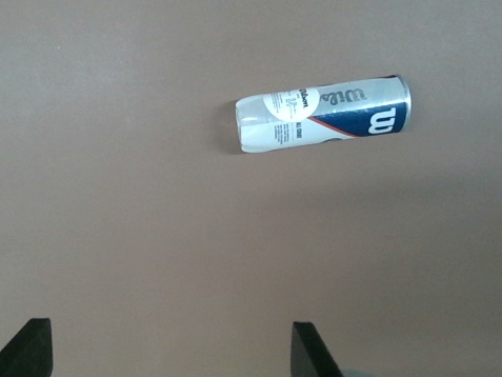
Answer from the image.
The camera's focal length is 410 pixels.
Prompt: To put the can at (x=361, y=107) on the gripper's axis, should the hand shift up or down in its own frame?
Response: up

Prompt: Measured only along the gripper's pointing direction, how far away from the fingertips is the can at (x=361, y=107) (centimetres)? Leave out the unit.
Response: 35.2

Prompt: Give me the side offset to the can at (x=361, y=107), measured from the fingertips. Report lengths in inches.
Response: right: 8.3

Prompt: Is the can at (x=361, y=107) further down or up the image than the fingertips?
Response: up

